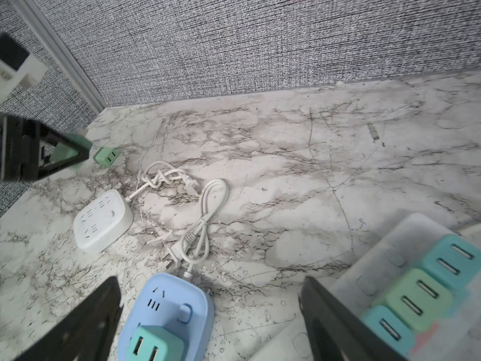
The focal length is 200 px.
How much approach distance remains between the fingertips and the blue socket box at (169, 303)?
9.2 centimetres
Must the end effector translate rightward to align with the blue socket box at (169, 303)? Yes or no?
No
